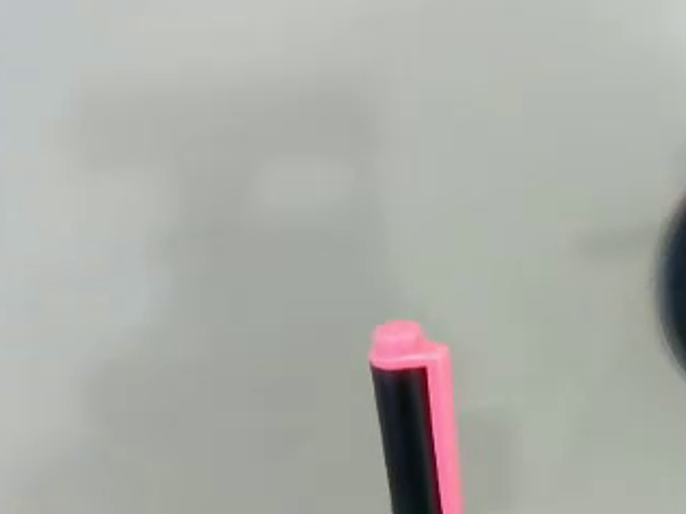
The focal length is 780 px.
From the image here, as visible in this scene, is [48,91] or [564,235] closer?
[48,91]

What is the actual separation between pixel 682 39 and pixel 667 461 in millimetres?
139

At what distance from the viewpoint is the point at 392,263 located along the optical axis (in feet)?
0.719

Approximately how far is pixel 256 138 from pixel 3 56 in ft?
0.255

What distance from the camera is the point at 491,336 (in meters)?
0.223

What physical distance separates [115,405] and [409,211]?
3.88 inches

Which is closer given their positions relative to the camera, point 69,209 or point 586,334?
point 69,209

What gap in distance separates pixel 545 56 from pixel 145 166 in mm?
120

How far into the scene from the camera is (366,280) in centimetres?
21.8

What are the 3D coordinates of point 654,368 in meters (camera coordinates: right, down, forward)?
(0.098, 0.034, 0.231)

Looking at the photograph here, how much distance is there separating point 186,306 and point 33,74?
0.079 metres

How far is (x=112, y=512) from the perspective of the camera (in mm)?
208

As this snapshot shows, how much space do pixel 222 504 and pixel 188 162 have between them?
0.096m

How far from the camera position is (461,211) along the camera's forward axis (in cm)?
22.2

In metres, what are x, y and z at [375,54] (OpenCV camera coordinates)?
(0.008, -0.058, 0.218)

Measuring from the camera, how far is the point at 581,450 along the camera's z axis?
22.8 cm

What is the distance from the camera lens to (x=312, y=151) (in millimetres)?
216

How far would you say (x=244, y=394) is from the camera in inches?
8.40

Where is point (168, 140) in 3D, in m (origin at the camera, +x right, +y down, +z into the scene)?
(-0.048, -0.033, 0.211)

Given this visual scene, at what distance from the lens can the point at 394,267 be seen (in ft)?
0.720
